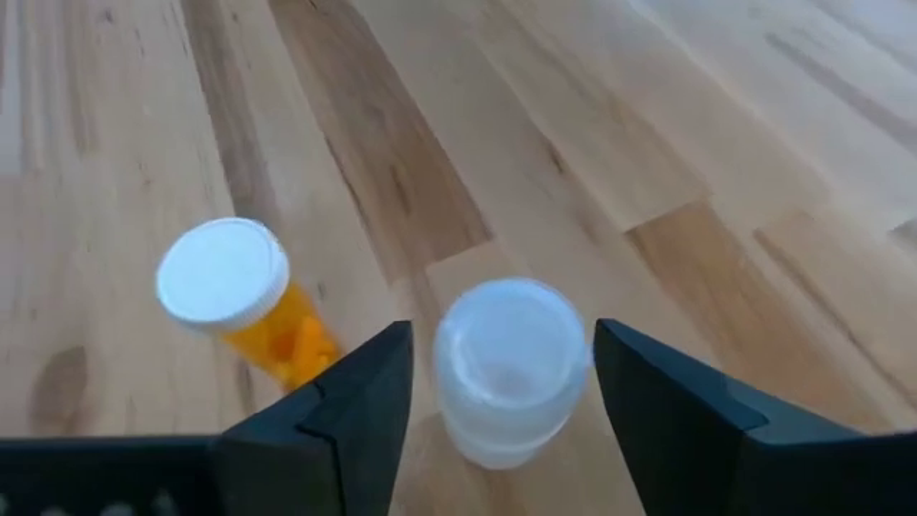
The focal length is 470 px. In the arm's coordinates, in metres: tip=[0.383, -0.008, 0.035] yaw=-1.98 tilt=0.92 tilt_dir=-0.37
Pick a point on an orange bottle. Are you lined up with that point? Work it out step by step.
Orange bottle: at (257, 304)
Where the gripper would land, going straight down: (511, 337)
Error right in the image ≈ -0.055 m
Error up in the image ≈ 0.001 m
Image right, in the arm's axes = (cos(yaw), sin(yaw)) = (cos(-1.98), sin(-1.98)) = (-0.398, -0.917)
Image up, in the arm's axes = (-sin(yaw), cos(yaw)) = (0.917, -0.398)
Move = error right × image right + error up × image up = -0.055 × (-0.398, -0.917) + 0.001 × (0.917, -0.398) = (0.023, 0.050) m
New position = tip + move = (0.383, -0.008) + (0.023, 0.050) = (0.406, 0.042) m
Distance to move = √(0.023² + 0.050²) = 0.055 m
Lined up (within 0.02 m)? 0.055 ≥ 0.02, so no
